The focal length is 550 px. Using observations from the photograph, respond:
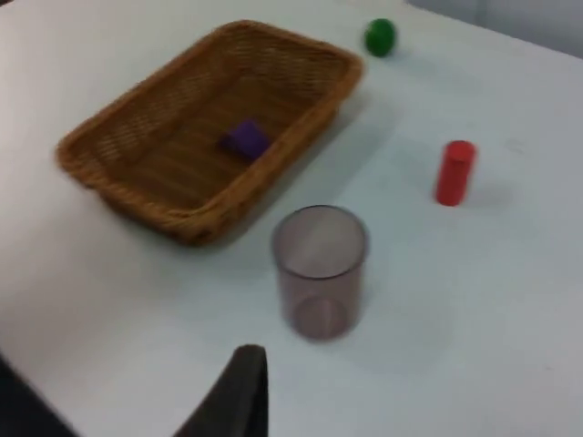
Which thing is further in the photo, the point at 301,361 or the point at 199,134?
the point at 199,134

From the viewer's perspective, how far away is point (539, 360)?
16.64 inches

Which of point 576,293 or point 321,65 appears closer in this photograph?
point 576,293

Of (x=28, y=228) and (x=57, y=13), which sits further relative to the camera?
(x=57, y=13)

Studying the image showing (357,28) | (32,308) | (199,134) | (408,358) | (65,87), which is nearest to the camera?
(408,358)

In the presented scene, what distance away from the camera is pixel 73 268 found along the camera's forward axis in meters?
0.51

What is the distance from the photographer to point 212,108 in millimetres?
649

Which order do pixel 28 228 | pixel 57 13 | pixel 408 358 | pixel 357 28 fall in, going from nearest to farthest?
pixel 408 358, pixel 28 228, pixel 357 28, pixel 57 13

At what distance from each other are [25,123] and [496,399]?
0.58 m

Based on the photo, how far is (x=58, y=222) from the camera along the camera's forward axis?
547 millimetres

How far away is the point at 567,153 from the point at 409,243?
0.689ft

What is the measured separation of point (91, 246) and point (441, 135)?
0.38 metres

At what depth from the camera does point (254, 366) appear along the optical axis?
0.10 meters

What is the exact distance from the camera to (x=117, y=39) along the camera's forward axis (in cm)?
77.7

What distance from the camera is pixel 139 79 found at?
2.322 ft

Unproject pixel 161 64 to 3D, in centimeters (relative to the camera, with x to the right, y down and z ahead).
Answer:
(-16.8, -22.3, 73.0)

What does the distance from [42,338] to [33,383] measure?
41 millimetres

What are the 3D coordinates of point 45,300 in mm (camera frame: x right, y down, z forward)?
(-213, 58, 485)

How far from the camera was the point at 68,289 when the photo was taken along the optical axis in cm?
49.2

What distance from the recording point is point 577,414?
393mm

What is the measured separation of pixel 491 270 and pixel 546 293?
4.6 cm

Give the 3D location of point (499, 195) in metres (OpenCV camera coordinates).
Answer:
(0.202, -0.038, 0.539)

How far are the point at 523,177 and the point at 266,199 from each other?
255 mm
